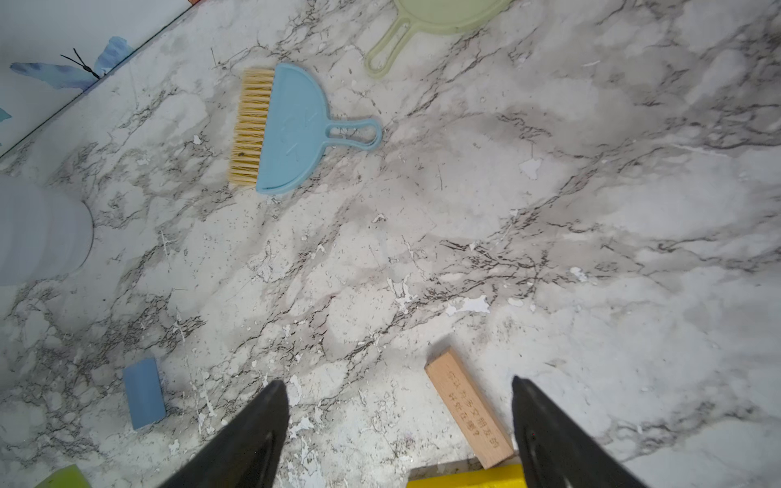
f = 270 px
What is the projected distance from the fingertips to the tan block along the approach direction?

Approximately 2.6 inches

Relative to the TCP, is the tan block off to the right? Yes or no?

Yes

